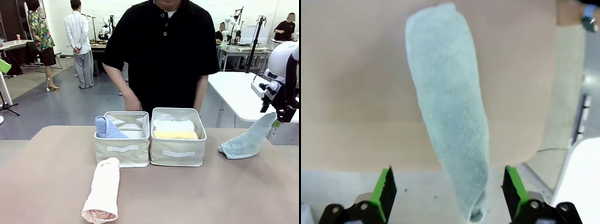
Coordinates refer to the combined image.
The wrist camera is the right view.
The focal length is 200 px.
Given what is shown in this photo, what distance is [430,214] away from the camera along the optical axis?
1.53 m

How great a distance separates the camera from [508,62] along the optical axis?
0.32 meters

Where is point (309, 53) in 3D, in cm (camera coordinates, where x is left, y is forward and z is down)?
(22.3, 25.3, -9.4)

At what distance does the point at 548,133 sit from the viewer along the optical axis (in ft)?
5.01

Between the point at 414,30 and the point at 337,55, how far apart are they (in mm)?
126

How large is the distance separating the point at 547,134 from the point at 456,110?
5.182ft

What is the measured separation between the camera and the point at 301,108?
0.898 feet

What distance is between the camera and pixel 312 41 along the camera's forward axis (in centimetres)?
24.8

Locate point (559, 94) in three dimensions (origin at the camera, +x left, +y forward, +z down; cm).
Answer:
(-87.2, 143.3, -14.6)

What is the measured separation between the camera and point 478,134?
165 millimetres

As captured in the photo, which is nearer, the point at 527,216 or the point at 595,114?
the point at 527,216

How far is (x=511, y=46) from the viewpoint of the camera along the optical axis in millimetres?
309

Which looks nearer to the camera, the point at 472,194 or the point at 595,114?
the point at 472,194

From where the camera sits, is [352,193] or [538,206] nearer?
[538,206]

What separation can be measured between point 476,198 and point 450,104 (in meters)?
0.08

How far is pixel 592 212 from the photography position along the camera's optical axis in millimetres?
568

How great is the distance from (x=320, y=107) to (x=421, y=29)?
0.675ft
